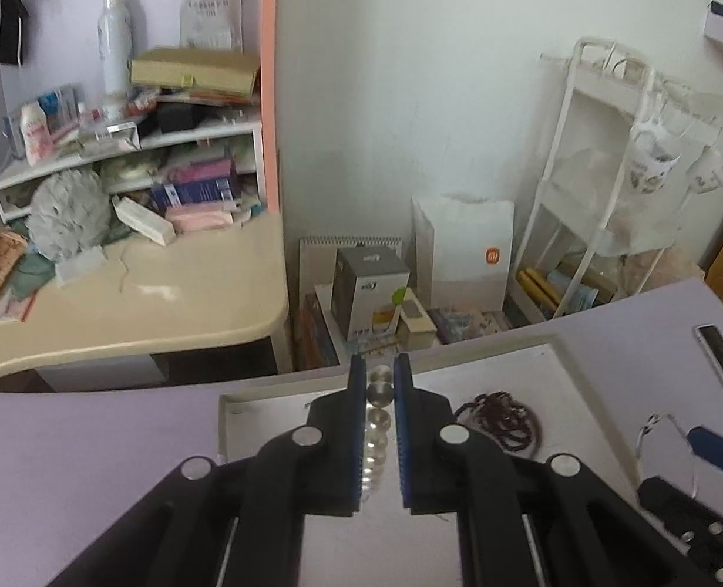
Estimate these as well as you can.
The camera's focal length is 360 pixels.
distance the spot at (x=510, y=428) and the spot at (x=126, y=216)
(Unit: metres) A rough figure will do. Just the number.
0.51
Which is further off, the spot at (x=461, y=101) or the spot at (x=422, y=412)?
spot at (x=461, y=101)
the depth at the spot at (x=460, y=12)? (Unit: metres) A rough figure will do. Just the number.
0.50
